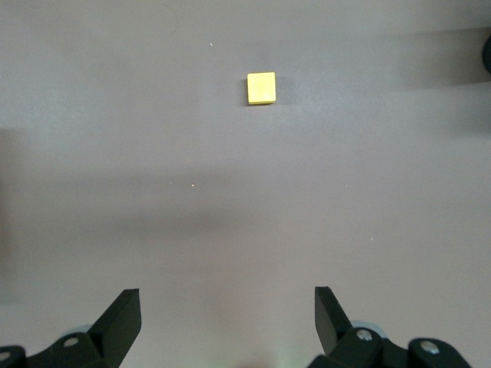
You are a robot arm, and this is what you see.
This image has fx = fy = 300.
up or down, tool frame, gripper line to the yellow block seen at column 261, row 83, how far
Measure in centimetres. up 19.6
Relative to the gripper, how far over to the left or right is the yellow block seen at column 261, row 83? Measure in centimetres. right 4.0
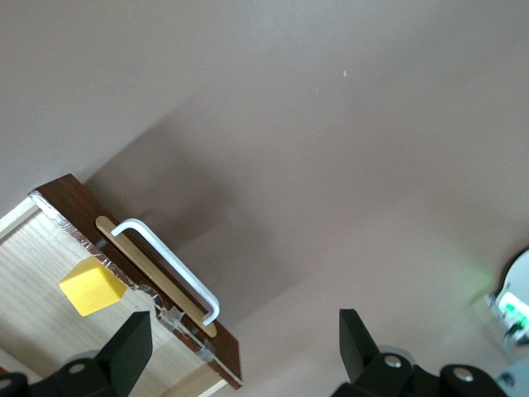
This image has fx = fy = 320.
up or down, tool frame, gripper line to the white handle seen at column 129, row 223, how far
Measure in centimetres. up 1.0
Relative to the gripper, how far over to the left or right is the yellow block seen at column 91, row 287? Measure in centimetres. left 18.3
